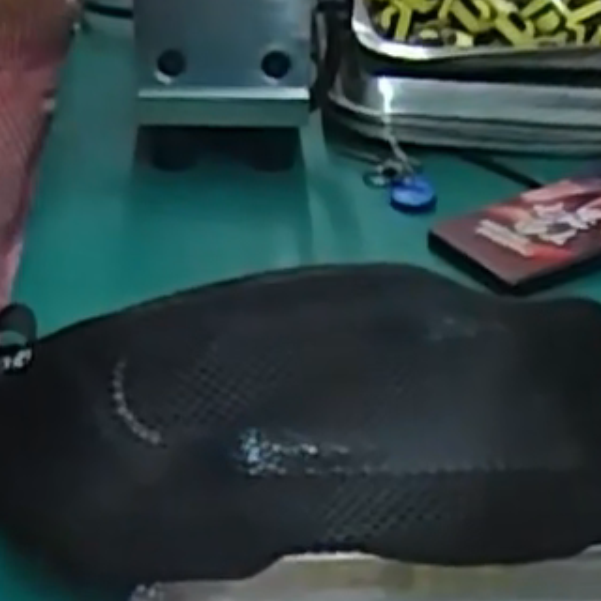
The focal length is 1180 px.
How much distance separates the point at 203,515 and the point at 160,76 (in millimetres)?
388

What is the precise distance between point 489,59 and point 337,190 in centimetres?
14.5

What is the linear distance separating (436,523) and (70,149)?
474 mm

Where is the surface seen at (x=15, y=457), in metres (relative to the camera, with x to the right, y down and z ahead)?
(-0.103, 0.057, 0.422)

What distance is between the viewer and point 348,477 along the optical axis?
0.402m

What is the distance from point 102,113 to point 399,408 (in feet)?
1.311

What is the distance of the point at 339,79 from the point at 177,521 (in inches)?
17.35

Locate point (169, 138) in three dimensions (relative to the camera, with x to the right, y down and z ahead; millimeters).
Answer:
(-80, -99, 727)

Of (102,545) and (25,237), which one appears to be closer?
(102,545)

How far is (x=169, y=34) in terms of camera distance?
0.700m

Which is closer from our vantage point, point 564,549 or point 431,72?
point 564,549

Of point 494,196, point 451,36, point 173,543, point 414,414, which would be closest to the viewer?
point 173,543

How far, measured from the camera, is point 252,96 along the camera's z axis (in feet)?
2.354

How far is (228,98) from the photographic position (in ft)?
2.352

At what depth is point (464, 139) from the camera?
2.551 feet

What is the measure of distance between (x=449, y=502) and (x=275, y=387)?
0.075 m

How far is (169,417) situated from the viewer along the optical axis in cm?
42.3

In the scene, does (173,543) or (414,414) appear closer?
(173,543)

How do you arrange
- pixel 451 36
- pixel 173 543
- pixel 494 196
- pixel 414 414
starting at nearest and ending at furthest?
1. pixel 173 543
2. pixel 414 414
3. pixel 494 196
4. pixel 451 36

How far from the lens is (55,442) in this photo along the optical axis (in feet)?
1.380

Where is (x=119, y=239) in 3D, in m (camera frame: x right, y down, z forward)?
(-0.119, -0.040, 0.774)

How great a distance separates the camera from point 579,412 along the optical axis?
1.445 ft

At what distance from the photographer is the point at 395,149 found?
0.768 metres
